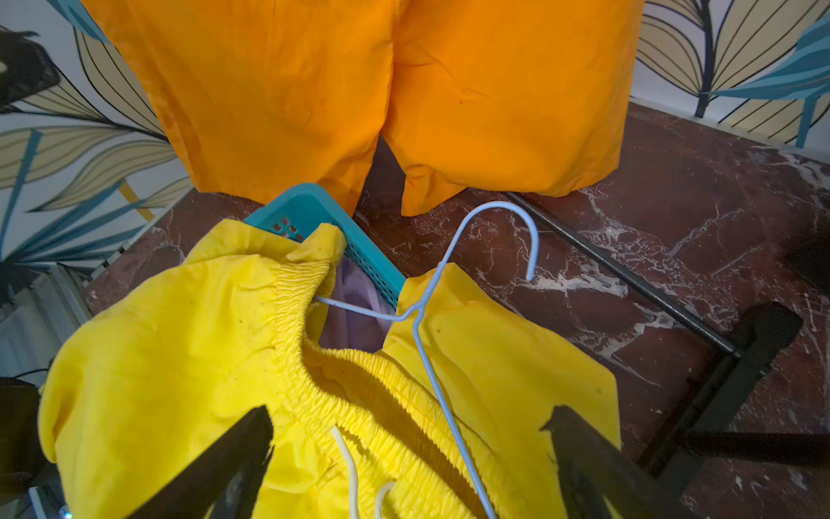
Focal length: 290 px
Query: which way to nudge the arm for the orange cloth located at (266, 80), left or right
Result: left
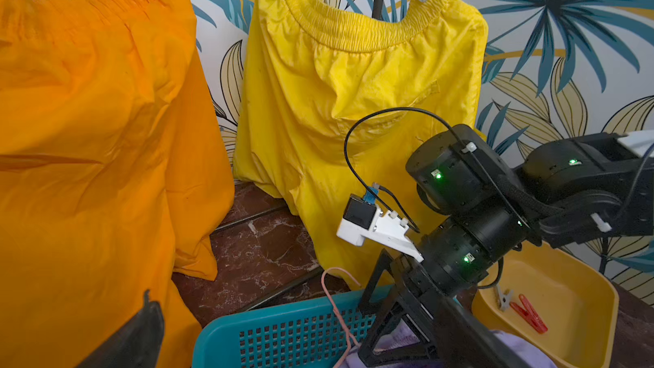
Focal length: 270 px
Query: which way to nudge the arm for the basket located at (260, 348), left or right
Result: left
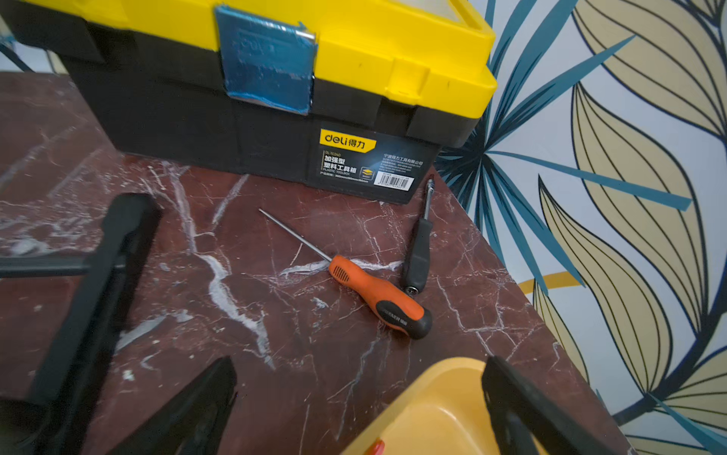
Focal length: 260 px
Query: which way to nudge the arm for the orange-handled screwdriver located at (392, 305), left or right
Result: right
